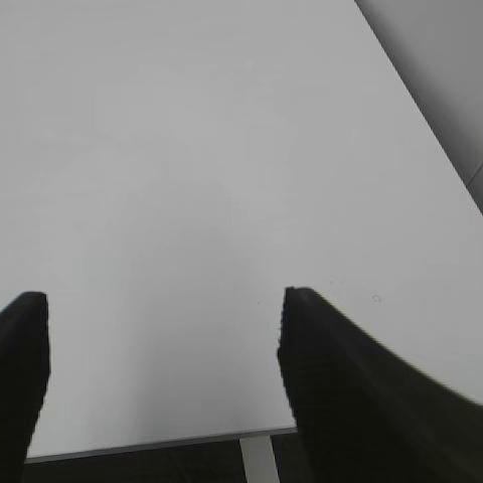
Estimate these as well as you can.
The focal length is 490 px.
<question>Say the depth of the white leg at pixel column 260, row 462. Tell me briefly.</question>
<answer>The depth is 31.8 centimeters.</answer>
<question>teleop check: sideways distance from claw to the white leg at pixel column 260, row 462? Tell me briefly.</question>
<answer>That's 6.1 centimeters right.</answer>
